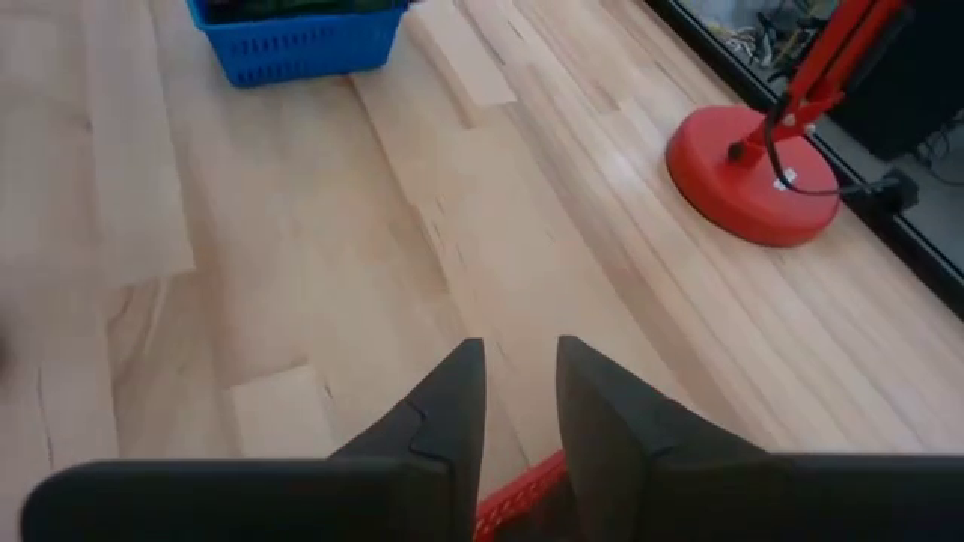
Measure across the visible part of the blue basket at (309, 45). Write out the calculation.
Real span ~ 13.2 cm
Opposite edges: (211, 43), (392, 43)
Apparent span = 392 - 211 = 181 px
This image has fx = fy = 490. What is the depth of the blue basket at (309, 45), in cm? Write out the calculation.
Depth = focal length * real span / apparent span = 490 * 13.2 / 181 = 35.7 cm
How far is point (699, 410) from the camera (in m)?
0.300
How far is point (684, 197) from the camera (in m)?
0.406
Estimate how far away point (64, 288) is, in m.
0.264
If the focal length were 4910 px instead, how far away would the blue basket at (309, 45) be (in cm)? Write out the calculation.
Depth = focal length * real span / apparent span = 4910 * 13.2 / 181 = 358.1 cm
